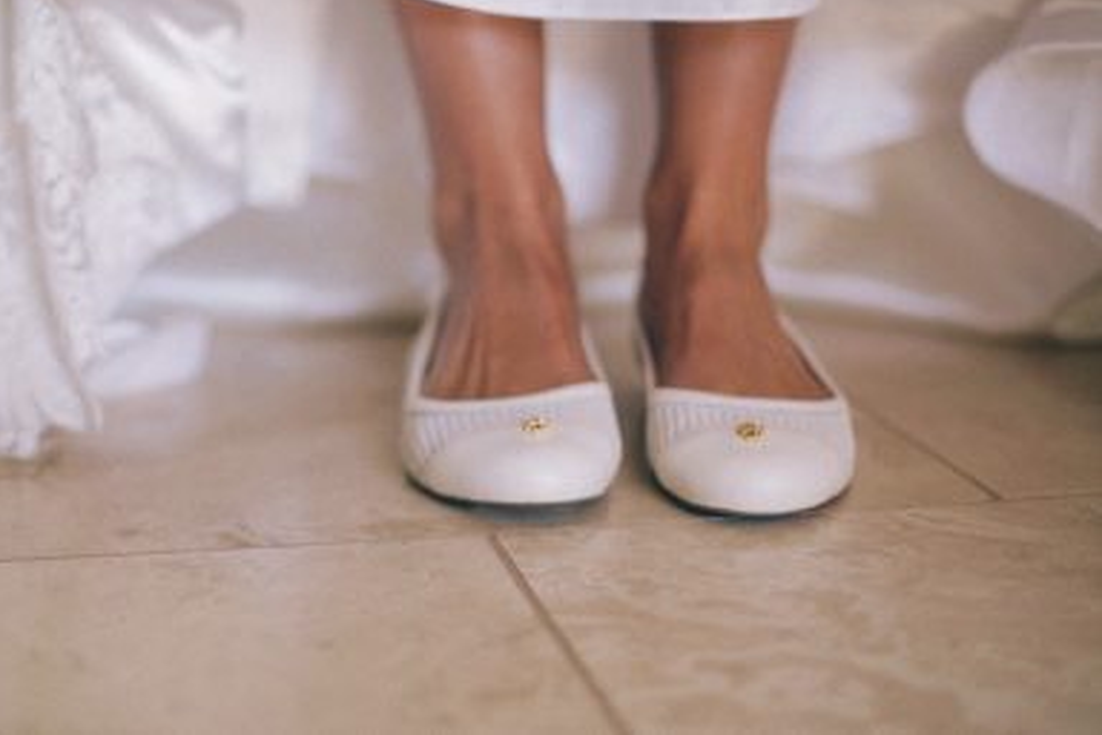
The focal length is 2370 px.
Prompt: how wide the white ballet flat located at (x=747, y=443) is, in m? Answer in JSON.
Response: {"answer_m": 0.087}

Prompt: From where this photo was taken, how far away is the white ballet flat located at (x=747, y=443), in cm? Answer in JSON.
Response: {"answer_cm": 97.8}

